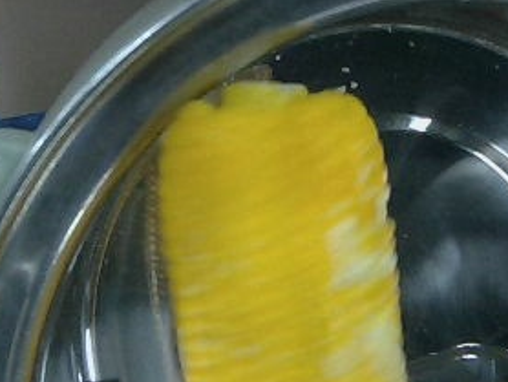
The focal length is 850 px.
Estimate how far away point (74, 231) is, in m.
0.176
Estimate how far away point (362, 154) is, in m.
0.202
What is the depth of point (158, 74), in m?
0.172
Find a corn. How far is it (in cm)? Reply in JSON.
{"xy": [275, 227], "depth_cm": 19.5}
